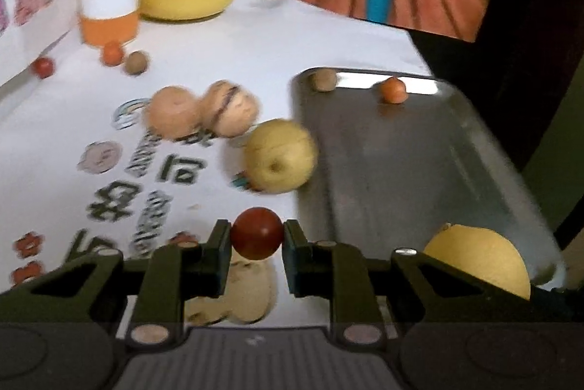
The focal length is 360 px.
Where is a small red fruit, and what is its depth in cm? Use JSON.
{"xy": [257, 232], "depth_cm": 14.4}
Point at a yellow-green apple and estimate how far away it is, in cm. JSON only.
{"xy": [279, 155], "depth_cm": 24.0}
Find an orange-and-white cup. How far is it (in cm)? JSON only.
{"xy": [108, 10], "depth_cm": 40.4}
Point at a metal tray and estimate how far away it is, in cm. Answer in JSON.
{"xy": [424, 173], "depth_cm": 30.1}
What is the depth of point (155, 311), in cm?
6.7
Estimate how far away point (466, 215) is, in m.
0.261
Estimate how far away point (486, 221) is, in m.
0.254
